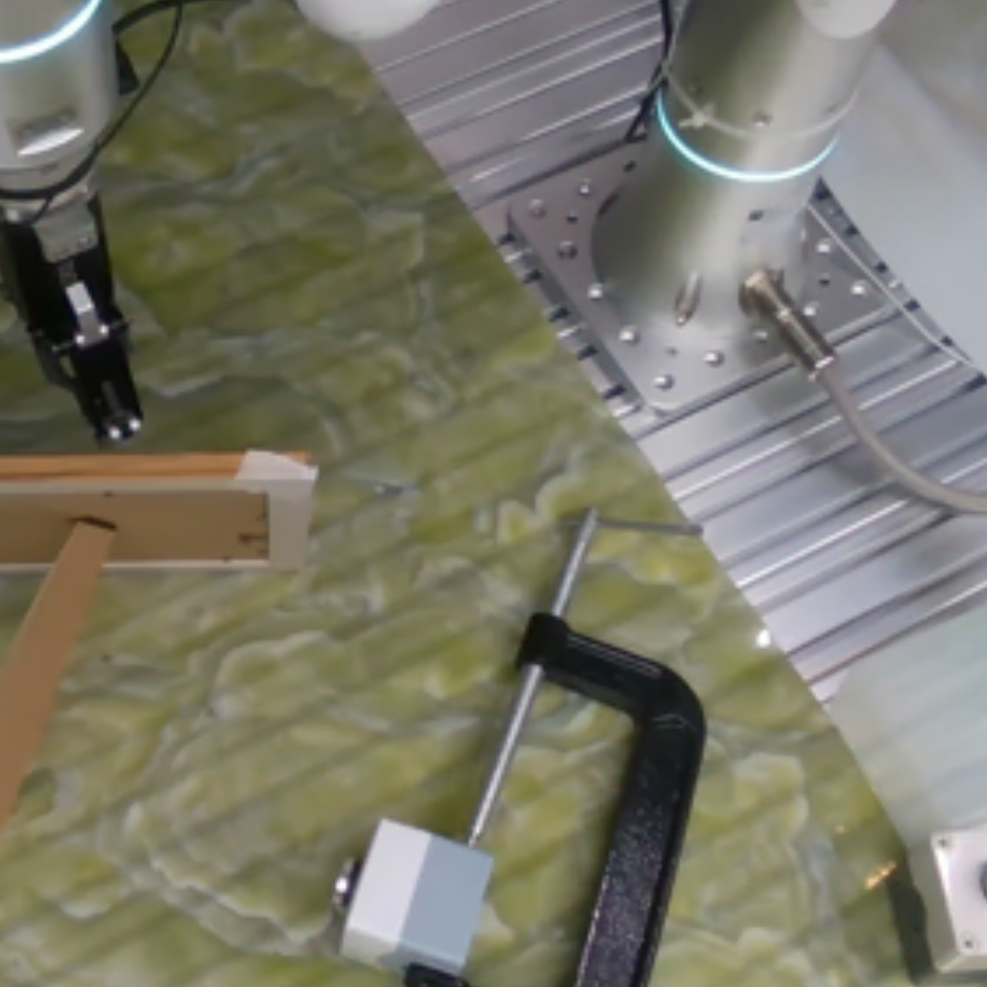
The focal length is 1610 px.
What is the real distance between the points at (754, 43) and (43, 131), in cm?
48.2
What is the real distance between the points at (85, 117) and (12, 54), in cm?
5.9
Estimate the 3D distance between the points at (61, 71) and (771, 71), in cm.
49.5
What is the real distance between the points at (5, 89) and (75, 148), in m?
0.055
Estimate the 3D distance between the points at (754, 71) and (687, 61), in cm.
5.4
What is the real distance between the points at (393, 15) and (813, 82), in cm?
45.1
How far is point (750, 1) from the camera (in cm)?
97.0
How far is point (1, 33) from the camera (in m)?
0.665
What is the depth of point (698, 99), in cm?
105.0
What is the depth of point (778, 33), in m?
0.973
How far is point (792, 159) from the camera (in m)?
1.069
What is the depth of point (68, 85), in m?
0.709
